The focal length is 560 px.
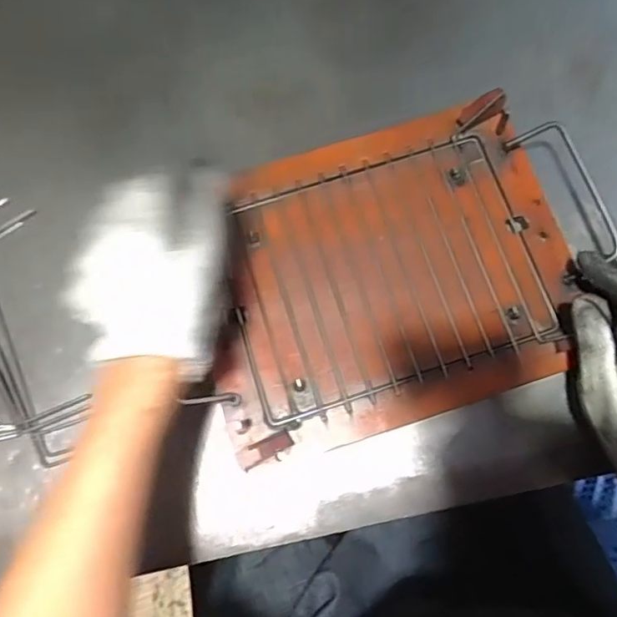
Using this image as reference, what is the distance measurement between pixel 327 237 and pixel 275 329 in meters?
0.09

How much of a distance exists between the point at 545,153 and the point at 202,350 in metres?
0.34

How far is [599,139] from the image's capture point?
1.603ft

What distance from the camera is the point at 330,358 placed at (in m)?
0.44

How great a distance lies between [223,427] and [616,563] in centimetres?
71.0

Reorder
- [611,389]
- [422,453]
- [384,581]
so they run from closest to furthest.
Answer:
[611,389] → [422,453] → [384,581]

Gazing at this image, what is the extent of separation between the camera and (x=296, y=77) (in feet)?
1.72

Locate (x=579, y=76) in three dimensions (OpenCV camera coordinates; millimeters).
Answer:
(240, -206, 488)

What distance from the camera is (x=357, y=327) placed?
0.45 m

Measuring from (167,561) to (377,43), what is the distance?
0.48 meters

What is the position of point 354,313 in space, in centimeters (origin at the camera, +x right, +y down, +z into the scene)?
(3.8, 0.4, 45.3)

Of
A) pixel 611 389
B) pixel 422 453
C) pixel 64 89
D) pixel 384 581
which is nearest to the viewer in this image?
pixel 611 389

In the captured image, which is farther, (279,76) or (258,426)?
(279,76)

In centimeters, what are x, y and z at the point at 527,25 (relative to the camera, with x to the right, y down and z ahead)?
(20.3, -26.1, 51.4)

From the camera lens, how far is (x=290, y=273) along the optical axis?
1.519 ft

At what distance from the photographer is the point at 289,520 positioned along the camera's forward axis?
426 millimetres

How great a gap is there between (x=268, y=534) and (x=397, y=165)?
1.041ft

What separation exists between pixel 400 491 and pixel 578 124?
14.02 inches

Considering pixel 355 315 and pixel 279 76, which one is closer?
pixel 355 315

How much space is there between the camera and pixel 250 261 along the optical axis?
1.539 feet

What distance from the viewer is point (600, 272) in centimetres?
40.1

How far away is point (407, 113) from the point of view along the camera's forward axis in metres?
0.49

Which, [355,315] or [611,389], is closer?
[611,389]
